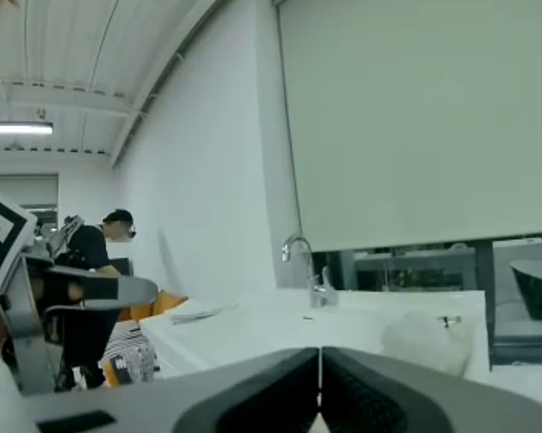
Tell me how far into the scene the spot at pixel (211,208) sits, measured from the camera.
Looks like 135.6 cm.

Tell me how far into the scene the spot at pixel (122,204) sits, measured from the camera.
Looks like 337.4 cm.

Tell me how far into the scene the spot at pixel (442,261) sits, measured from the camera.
Looks like 109.2 cm.

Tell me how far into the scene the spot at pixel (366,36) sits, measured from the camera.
Looks like 82.4 cm.

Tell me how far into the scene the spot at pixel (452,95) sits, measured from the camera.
Looks like 60.0 cm.

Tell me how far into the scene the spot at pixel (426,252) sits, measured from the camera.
Looks like 115.4 cm.

